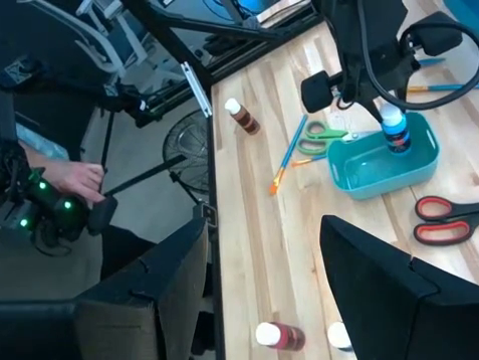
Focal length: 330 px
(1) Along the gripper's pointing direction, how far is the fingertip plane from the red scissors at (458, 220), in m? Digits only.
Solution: 0.296
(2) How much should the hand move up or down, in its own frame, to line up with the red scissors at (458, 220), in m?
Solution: down by 0.154
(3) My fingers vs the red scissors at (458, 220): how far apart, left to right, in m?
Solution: right by 0.288
